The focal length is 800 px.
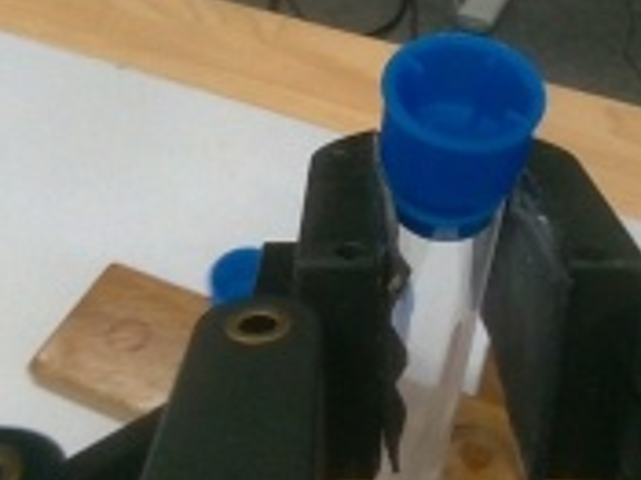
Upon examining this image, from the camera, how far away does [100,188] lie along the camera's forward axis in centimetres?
35.0

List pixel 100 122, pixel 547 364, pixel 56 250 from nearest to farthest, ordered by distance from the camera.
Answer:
pixel 547 364
pixel 56 250
pixel 100 122

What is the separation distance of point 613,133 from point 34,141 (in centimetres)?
28.0

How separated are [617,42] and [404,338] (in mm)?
1489

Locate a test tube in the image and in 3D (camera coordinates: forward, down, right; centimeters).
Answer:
(445, 272), at (8.4, 0.3, 1.3)

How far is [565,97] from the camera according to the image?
1.346ft

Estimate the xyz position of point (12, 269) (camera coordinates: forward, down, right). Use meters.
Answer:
(0.324, 0.011, -0.122)

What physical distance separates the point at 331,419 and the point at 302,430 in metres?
0.025

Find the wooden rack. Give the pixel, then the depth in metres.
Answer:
(137, 346), 0.198 metres

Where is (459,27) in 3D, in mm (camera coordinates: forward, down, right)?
(1444, -396, 260)

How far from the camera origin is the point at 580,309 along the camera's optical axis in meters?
0.073

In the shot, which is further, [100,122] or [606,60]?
[606,60]

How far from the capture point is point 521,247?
0.084 metres

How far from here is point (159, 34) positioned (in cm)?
45.4

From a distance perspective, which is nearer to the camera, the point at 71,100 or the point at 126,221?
the point at 126,221

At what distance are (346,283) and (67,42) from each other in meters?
0.422

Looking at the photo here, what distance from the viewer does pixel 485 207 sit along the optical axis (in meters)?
0.076

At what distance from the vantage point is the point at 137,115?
14.94 inches

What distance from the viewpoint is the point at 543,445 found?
81 mm
